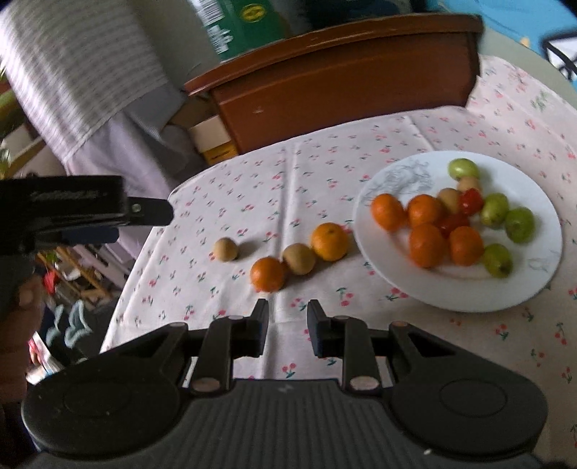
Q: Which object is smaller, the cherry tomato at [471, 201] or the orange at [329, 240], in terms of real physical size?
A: the cherry tomato
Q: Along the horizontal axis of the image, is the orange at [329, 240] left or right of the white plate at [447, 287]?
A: left
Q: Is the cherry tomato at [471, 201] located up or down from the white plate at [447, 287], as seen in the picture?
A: up
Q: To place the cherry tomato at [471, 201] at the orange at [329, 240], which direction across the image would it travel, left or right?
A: left
